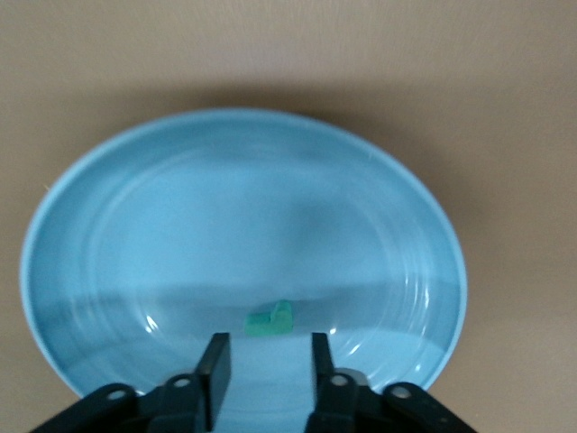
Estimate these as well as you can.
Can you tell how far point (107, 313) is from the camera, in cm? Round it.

17 cm.

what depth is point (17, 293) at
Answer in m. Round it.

0.18 m.

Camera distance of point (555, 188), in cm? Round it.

16 cm.

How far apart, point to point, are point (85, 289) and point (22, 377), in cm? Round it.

9 cm.

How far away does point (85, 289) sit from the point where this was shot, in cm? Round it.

16 cm.

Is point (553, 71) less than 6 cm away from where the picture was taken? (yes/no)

No.

